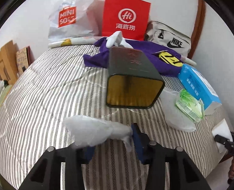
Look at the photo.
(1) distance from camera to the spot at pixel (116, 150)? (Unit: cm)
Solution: 10.4 centimetres
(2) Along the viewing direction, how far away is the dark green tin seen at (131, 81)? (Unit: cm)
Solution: 11.4 centimetres
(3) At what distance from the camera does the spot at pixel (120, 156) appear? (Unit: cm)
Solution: 10.0 centimetres
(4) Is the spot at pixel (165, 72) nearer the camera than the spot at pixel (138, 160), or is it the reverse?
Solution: the spot at pixel (138, 160)
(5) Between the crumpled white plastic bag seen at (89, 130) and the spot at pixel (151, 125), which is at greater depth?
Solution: the spot at pixel (151, 125)
